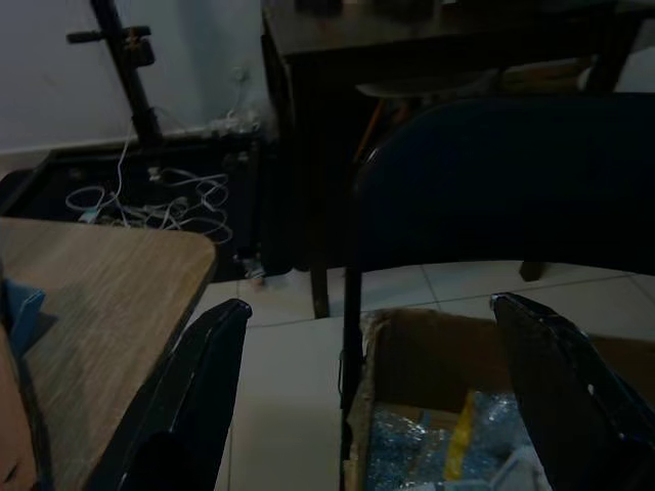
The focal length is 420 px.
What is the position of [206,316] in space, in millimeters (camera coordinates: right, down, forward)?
(-28, 16, 94)

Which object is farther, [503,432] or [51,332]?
[503,432]

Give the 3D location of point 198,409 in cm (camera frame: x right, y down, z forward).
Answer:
(-2.4, 2.9, 7.4)

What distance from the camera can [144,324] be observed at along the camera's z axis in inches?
10.00

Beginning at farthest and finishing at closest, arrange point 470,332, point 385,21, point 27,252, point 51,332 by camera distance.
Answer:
point 385,21 → point 470,332 → point 27,252 → point 51,332

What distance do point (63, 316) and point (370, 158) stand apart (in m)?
0.325

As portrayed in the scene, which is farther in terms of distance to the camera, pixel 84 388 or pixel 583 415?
pixel 84 388

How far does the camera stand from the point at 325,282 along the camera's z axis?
1094 mm

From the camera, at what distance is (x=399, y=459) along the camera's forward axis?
1.459ft

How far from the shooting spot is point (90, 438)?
0.657 ft

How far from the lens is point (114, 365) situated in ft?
0.761

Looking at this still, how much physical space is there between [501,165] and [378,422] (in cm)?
31.6

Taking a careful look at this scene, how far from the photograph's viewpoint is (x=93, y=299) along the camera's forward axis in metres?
0.273

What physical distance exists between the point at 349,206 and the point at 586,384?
417mm

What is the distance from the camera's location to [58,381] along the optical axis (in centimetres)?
22.6

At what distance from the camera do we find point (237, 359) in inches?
3.93

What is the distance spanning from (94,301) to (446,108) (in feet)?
1.229

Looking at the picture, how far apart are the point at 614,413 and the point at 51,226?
38.8cm

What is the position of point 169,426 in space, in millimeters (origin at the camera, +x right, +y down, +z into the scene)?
(-25, 28, 65)

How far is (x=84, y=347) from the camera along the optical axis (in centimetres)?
24.4

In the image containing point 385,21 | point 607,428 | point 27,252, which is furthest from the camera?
point 385,21

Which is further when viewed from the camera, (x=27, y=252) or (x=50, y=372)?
(x=27, y=252)

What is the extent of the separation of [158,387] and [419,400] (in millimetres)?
478
